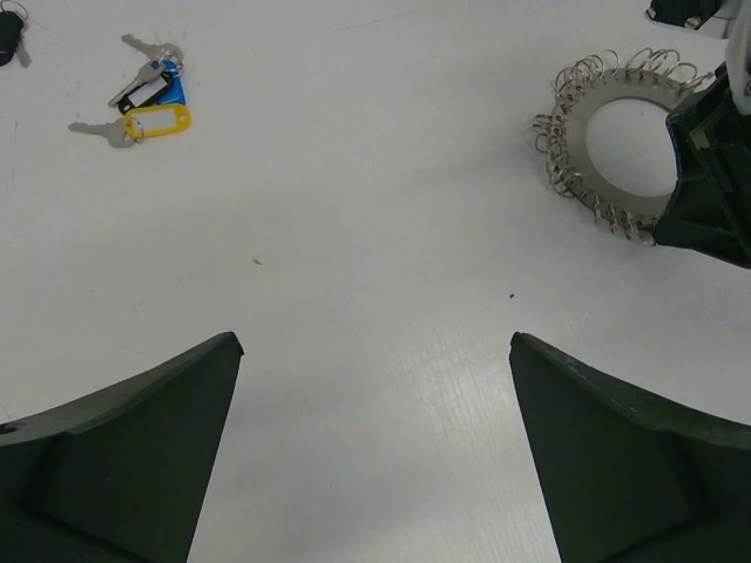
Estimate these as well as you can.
Prompt: Lateral offset, tool tip to the tag located at 157,120, in cm?
Response: left by 16.4 cm

Prompt: Estimate how much forward motion is left before the fingertips draw level with the tag located at 157,120. Report lengths in cm.
Response: about 23.2 cm

